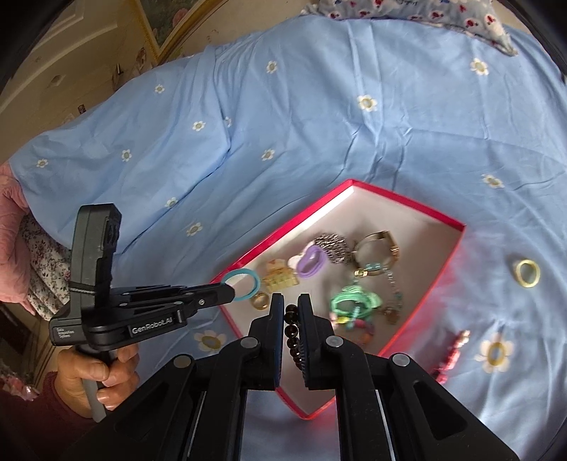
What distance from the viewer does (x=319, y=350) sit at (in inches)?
3.05

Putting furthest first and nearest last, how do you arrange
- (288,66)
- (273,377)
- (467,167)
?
(288,66) > (467,167) > (273,377)

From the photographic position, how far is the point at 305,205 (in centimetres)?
37.4

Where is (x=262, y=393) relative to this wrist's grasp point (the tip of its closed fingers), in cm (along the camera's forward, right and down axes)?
(5.3, -2.7, 11.5)

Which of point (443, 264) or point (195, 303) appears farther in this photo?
point (443, 264)

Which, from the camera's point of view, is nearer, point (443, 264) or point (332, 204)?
point (443, 264)

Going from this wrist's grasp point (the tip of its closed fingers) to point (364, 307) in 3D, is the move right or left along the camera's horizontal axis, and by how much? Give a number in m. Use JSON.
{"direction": "right", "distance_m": 0.078}

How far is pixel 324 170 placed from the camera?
480mm

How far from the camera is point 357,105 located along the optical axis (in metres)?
0.421

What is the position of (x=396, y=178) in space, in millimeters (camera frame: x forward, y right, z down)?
(352, 198, -119)

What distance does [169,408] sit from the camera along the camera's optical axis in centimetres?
4.3

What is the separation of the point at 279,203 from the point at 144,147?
604 millimetres

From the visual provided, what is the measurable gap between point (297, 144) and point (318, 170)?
0.442 ft

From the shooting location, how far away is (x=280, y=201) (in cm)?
42.3

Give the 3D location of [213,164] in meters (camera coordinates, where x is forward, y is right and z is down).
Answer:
(0.723, -0.272, -0.287)

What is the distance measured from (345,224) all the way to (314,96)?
395 mm

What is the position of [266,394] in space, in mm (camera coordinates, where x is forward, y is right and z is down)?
(180, -21, 151)

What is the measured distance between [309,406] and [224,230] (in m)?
0.356

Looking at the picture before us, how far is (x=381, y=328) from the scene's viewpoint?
0.195 m

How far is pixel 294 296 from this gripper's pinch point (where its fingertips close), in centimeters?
13.4

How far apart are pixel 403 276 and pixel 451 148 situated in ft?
1.077

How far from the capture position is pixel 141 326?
0.376ft

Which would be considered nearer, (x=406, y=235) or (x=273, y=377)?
(x=273, y=377)

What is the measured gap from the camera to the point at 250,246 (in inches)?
13.20

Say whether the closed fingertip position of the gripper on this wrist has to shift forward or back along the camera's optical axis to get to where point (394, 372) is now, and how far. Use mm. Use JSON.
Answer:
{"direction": "back", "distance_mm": 70}

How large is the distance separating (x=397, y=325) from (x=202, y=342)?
22.6 cm

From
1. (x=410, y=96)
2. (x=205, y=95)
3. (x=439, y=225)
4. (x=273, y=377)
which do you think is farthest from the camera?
(x=205, y=95)
